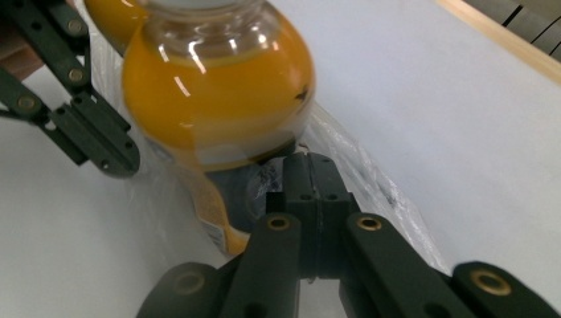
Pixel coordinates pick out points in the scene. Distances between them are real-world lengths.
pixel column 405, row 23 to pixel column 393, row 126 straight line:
15 cm
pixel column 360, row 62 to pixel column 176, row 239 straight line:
22 cm
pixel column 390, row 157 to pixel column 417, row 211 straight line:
4 cm
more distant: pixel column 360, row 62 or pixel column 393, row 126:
pixel column 360, row 62
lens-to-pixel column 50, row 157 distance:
21 cm
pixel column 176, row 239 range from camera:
18 cm
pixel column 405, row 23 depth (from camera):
31 cm
